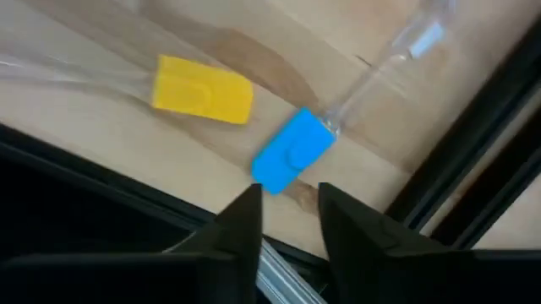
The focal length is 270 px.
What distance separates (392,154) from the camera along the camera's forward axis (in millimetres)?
207

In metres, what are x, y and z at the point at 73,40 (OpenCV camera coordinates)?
(-0.110, -0.062, 0.153)

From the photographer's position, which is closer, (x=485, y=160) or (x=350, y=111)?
(x=350, y=111)

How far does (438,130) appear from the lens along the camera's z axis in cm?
20.4

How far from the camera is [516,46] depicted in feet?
0.611

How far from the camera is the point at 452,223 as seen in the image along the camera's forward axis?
0.225m

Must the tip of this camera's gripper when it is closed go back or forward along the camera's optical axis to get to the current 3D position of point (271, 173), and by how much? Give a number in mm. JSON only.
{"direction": "forward", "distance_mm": 87}

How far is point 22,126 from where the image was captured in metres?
0.166

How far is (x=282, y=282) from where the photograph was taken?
0.193 metres

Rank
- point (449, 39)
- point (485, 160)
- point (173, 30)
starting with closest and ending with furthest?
point (173, 30), point (449, 39), point (485, 160)

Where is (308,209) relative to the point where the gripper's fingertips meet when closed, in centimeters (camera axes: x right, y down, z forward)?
(1.9, 2.6, 10.7)

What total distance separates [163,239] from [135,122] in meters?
0.091

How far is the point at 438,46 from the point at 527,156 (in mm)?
113

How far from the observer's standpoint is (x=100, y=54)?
15.8 cm

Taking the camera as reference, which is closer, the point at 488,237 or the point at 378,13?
the point at 378,13

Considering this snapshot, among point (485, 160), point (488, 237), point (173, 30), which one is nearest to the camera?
point (173, 30)

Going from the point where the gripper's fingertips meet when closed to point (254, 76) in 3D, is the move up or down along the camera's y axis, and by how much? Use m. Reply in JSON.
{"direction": "up", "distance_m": 0.066}

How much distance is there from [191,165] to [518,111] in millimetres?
230

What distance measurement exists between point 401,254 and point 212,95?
14.3 centimetres

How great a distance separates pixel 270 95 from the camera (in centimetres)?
18.0

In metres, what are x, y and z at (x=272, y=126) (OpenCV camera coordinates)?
(0.002, -0.017, 0.187)

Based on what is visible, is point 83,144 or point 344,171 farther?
point 344,171

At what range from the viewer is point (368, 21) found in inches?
6.70

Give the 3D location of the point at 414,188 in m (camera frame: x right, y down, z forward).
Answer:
(0.112, 0.029, 0.212)

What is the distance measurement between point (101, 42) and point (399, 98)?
0.191 m

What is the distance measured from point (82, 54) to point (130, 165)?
0.236 ft

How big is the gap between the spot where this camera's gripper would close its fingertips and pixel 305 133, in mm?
86
